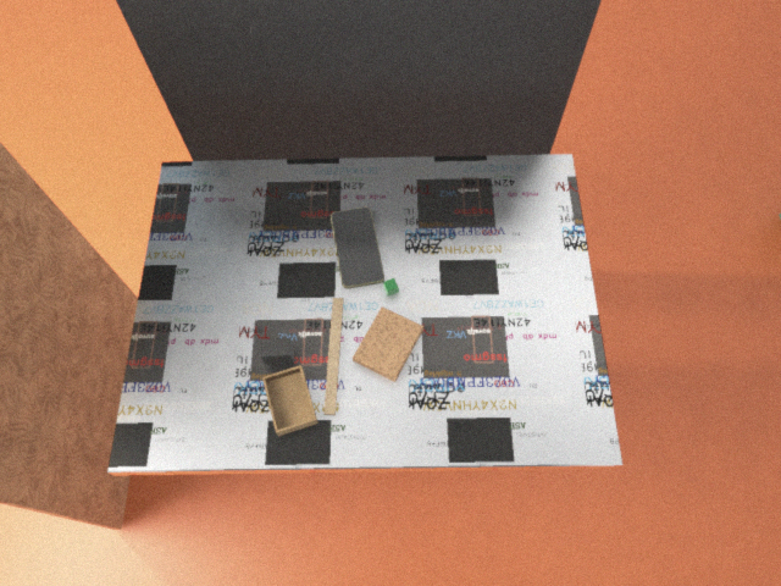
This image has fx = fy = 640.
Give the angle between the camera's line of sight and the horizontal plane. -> Approx. 65°.
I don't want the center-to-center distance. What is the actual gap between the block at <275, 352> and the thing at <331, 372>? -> Approx. 5 cm.
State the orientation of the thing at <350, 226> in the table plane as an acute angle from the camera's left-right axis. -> Approx. 80°.
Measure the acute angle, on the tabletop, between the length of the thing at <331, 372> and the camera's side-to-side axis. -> Approx. 88°.
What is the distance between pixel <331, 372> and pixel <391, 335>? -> Approx. 11 cm.
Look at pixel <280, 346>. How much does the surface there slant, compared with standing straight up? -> Approx. 90°.
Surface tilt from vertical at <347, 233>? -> Approx. 90°.
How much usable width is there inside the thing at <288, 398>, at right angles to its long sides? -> Approx. 5 cm.
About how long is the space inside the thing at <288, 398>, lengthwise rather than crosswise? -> Approx. 8 cm.
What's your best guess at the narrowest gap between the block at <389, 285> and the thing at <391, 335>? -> Approx. 3 cm.
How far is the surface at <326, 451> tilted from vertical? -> Approx. 90°.
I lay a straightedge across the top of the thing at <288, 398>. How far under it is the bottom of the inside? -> Approx. 2 cm.
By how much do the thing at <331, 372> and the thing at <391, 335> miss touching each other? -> Approx. 2 cm.
